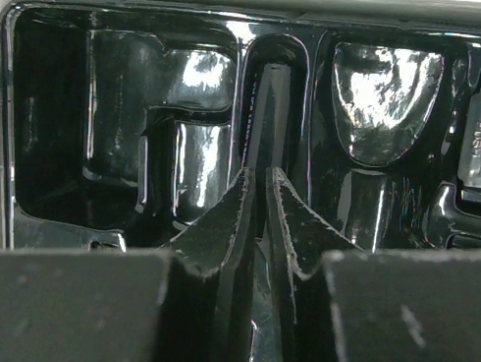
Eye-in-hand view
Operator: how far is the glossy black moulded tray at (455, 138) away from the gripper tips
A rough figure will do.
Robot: Something like 7 centimeters.
